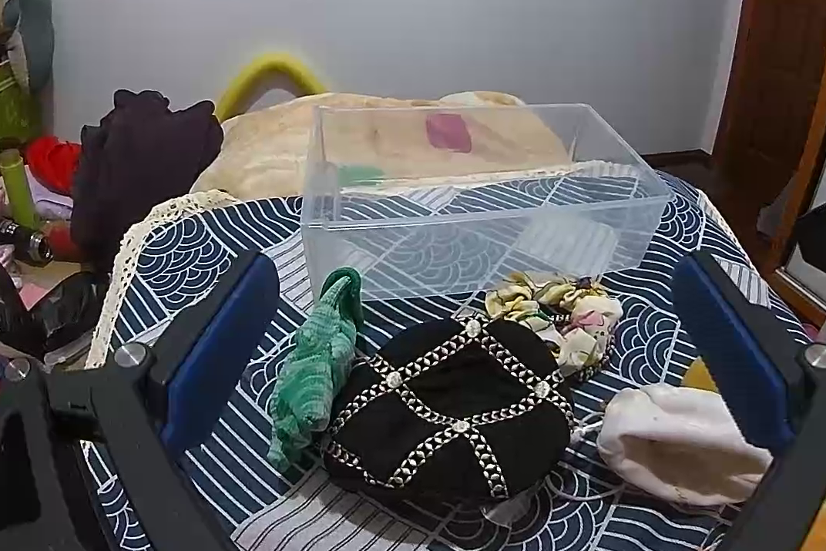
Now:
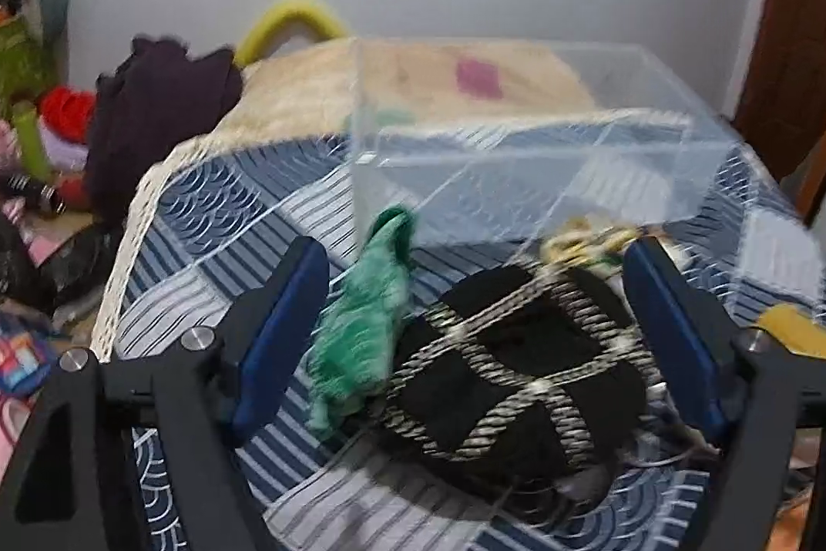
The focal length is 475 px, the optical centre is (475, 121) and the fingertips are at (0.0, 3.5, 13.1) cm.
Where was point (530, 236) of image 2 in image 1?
[476, 290]
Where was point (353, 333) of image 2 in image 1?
[301, 378]
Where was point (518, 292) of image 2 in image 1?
[448, 343]
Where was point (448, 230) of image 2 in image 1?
[398, 286]
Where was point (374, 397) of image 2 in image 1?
[320, 433]
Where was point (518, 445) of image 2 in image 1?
[446, 476]
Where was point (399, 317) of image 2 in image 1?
[343, 365]
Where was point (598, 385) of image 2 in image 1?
[518, 426]
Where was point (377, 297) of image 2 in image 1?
[322, 348]
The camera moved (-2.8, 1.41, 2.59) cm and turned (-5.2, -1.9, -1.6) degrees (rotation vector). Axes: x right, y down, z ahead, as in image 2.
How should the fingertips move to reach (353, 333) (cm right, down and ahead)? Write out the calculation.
In image 1: (301, 378)
Lens distortion: too large to triangulate
Depth ~ 16.8 cm
Right of the camera ~ -4.8 cm
Down from the camera ~ 8.3 cm
Offset = (right, down, depth) - fingertips = (-4.8, 8.3, 16.8) - (0.0, 3.5, 13.1) = (-4.8, 4.8, 3.7) cm
Between the fingers? no
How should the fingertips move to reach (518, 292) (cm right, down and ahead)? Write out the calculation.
In image 1: (448, 343)
Lens distortion: too large to triangulate
Depth ~ 19.9 cm
Right of the camera ~ 1.9 cm
Down from the camera ~ 7.5 cm
Offset = (right, down, depth) - fingertips = (1.9, 7.5, 19.9) - (0.0, 3.5, 13.1) = (1.9, 4.0, 6.8) cm
Between the fingers? no
